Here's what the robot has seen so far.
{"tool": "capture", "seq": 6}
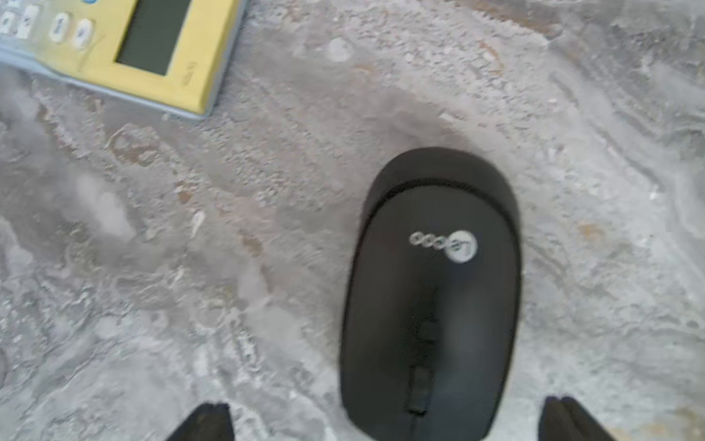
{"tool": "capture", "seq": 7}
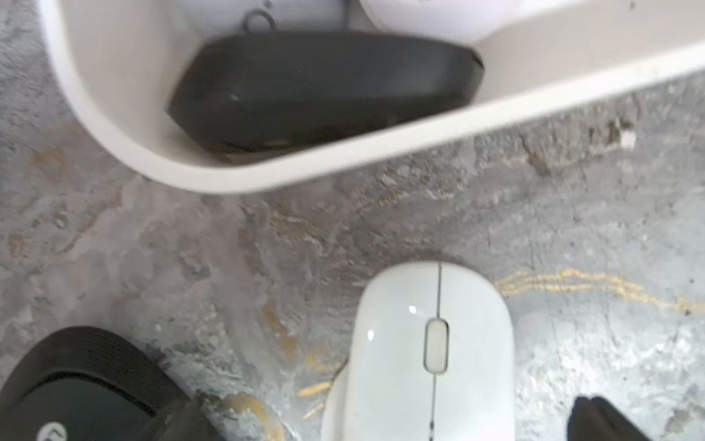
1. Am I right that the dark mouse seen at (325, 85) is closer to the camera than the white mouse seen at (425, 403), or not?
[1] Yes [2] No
[1] Yes
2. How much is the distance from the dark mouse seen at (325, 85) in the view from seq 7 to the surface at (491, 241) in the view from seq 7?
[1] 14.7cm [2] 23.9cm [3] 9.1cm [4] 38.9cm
[3] 9.1cm
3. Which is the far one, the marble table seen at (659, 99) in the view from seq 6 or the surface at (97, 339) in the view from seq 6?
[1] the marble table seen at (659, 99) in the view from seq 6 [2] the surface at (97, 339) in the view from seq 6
[2] the surface at (97, 339) in the view from seq 6
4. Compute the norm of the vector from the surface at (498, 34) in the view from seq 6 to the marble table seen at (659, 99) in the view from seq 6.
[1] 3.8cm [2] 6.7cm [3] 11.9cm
[2] 6.7cm
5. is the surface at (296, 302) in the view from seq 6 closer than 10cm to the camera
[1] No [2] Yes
[1] No
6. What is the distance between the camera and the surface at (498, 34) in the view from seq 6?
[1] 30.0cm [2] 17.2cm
[2] 17.2cm
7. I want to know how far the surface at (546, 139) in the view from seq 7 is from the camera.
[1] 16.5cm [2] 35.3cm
[1] 16.5cm
